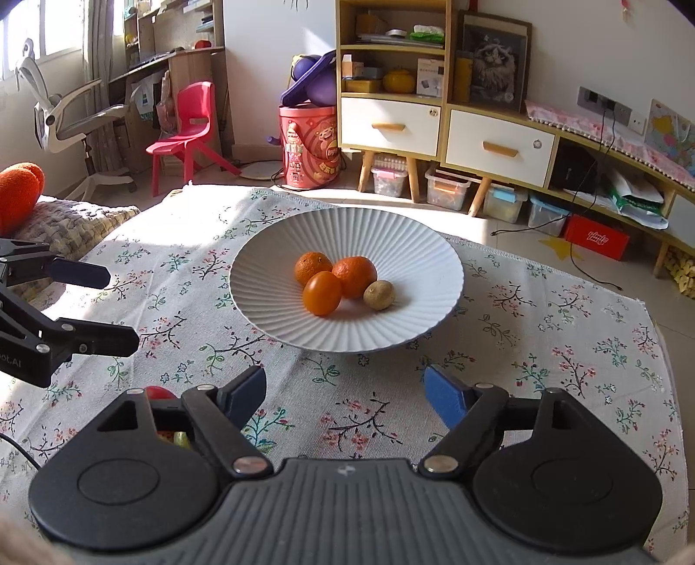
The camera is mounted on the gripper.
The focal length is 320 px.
The straight-line distance between the tablecloth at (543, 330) and the kiwi at (379, 294) is 17.4 centimetres.
In the real scene, the cabinet at (435, 117) and the plate at (348, 226) are separated by 82.2 centimetres, point to point.
Between the plate and the tablecloth, the one that comes first in depth is the tablecloth.
The real-world width of the kiwi is close to 2.5 centimetres.
Out of the cabinet and the kiwi, closest to the camera is the kiwi.
